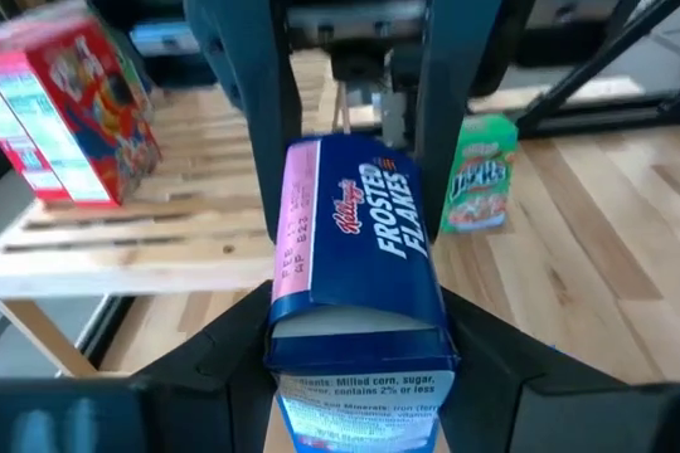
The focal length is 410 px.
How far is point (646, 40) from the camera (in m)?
2.815
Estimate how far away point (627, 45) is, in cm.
50.8
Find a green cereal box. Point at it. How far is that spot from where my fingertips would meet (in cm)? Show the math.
Where the fingertips would meet: at (354, 301), depth: about 11.0 cm
Green cereal box: at (474, 212), depth: about 46.0 cm
Forward = object depth - fingertip depth = 46.0 - 11.0 = 35.0 cm
Right of the fingertips: about 16.8 cm
Down from the fingertips: about -3.9 cm
Straight-line distance = sqrt(forward^2 + right^2 + down^2) = sqrt(35.0^2 + 16.8^2 + (-3.9)^2) = 39.0 cm
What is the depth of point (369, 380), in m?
0.082
